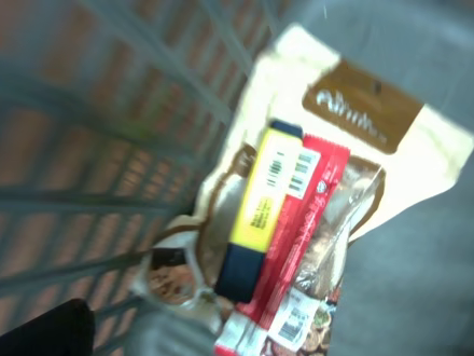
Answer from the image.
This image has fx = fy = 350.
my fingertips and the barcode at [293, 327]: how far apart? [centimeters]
Close to 14 centimeters.
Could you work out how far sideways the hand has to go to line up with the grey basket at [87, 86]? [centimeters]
Maybe 7 centimeters left.
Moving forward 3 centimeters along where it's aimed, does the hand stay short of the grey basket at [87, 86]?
yes
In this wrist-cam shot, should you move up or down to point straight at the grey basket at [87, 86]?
Up, in its own frame.
